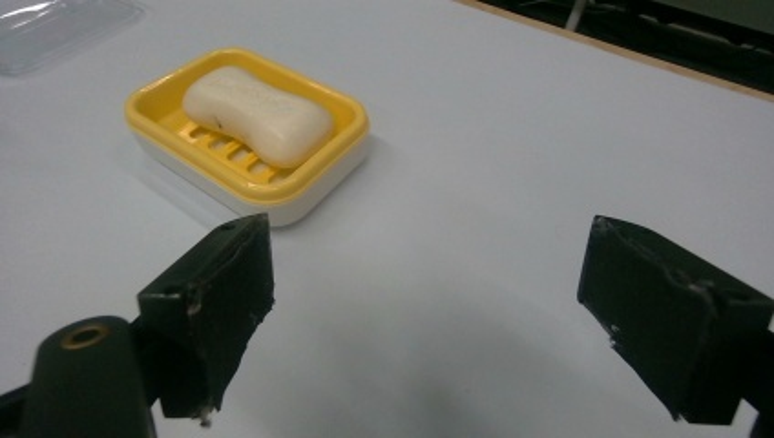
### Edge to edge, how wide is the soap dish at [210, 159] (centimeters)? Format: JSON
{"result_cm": 13.5}

